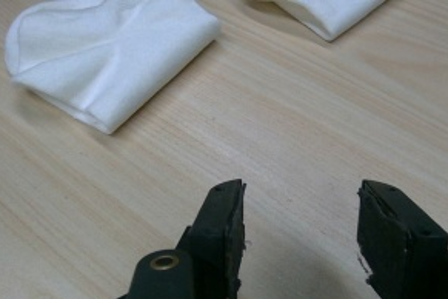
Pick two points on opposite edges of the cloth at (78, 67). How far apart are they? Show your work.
Real size ~ 8.7 cm
Edge pixels: (8, 67), (183, 67)
Size in pixels = 183 - 8 = 175 px
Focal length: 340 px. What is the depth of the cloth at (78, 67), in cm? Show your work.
Depth = focal length * real size / size in pixels = 340 * 8.7 / 175 = 16.9 cm
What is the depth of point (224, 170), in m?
0.145
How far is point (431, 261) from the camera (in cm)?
6.9
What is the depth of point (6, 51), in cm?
17.0
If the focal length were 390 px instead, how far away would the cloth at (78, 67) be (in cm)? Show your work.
Depth = focal length * real size / size in pixels = 390 * 8.7 / 175 = 19.4 cm
